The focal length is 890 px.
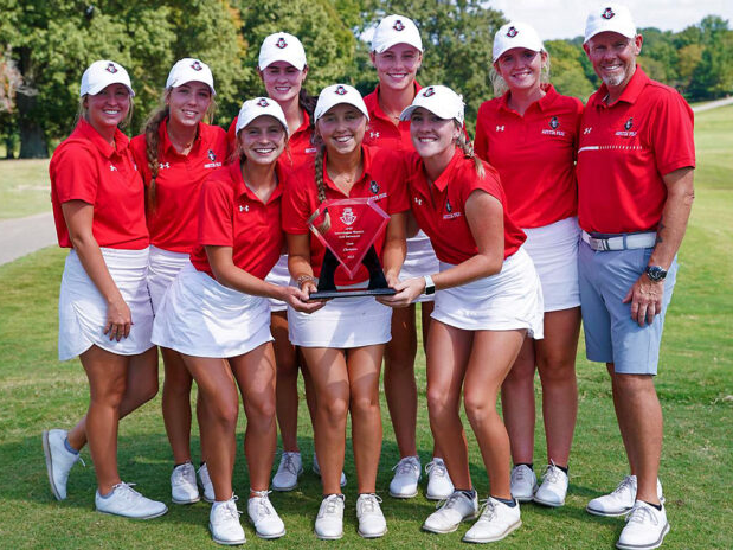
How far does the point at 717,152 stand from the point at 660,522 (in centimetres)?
4429

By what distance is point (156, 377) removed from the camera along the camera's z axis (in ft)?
17.3

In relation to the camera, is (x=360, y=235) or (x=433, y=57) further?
(x=433, y=57)

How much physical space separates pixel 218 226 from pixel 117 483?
1674 millimetres

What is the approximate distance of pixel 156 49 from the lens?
38112mm

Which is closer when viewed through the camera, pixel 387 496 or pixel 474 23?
pixel 387 496

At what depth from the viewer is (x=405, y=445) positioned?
17.7 ft

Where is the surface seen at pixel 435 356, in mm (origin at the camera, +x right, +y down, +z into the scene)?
(360, 425, 4667)

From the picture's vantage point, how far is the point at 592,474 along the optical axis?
5.39m

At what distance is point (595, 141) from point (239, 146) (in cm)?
185

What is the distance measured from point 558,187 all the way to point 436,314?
3.36ft

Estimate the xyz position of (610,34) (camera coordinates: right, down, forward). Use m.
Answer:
(1.26, -1.23, 4.58)

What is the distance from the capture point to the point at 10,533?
4558 millimetres

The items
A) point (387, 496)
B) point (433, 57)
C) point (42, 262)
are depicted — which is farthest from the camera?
point (433, 57)

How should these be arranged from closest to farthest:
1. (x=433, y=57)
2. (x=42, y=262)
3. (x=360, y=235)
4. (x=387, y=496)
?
(x=360, y=235), (x=387, y=496), (x=42, y=262), (x=433, y=57)

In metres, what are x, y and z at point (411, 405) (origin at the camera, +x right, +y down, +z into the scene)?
(0.27, 0.79, 5.39)

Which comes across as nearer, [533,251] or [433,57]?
[533,251]

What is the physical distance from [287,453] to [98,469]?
115cm

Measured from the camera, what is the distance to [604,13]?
458 cm

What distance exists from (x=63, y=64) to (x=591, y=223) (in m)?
35.4

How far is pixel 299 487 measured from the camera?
5427mm

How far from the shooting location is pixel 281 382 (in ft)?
18.0

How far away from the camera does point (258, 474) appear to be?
4.72 m
